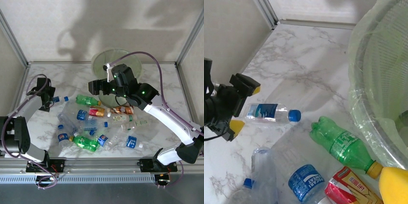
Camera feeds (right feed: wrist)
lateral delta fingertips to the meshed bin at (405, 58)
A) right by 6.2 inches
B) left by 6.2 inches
A
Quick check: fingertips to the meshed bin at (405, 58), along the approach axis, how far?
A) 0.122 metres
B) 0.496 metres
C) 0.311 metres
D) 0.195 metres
D
